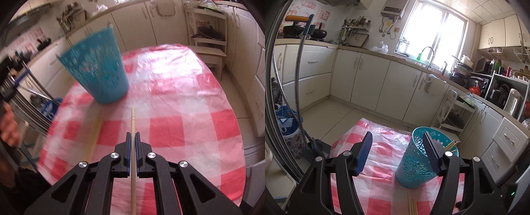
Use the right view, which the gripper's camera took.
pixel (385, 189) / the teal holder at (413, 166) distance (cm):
11.2
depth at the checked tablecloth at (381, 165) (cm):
27.8
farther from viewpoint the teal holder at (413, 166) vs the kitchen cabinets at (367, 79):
kitchen cabinets
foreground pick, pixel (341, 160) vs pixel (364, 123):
pixel (341, 160)
